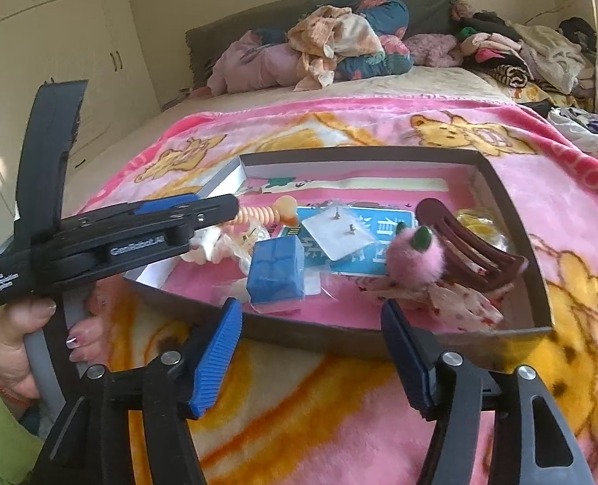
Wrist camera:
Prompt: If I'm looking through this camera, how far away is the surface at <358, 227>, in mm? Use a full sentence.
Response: In this image, the depth of the surface at <358, 227> is roughly 221 mm.

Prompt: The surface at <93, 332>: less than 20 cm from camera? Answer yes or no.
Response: Yes.

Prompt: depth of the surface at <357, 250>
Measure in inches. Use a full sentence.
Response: The range from the camera to the surface at <357, 250> is 8 in.

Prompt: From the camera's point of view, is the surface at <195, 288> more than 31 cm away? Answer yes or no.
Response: No.

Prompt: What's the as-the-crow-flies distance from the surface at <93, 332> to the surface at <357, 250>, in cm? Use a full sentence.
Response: A string stretched from the surface at <93, 332> to the surface at <357, 250> would measure 20 cm.

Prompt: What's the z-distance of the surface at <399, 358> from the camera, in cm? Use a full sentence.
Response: In camera coordinates, the surface at <399, 358> has a depth of 9 cm.

